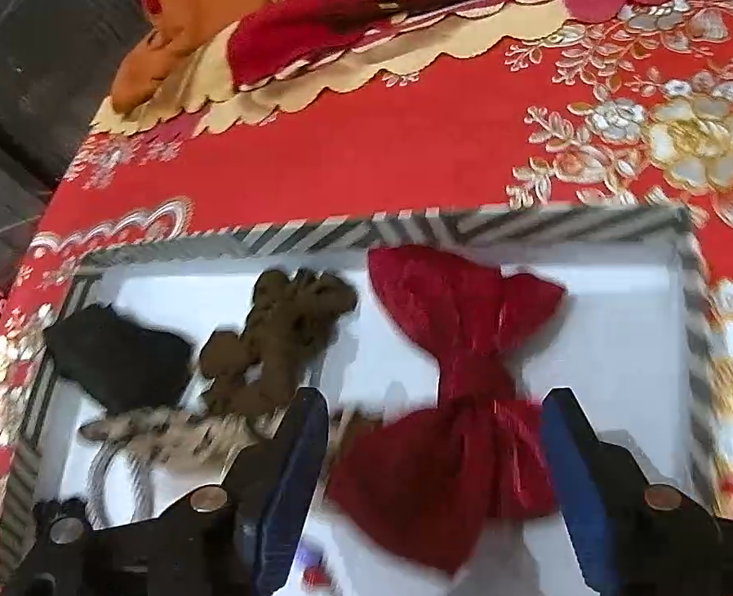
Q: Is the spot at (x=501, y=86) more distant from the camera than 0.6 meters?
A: Nope.
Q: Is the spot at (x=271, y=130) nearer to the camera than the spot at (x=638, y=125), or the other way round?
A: The spot at (x=638, y=125).
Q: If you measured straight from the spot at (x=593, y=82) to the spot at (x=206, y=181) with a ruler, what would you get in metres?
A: 0.250 meters.
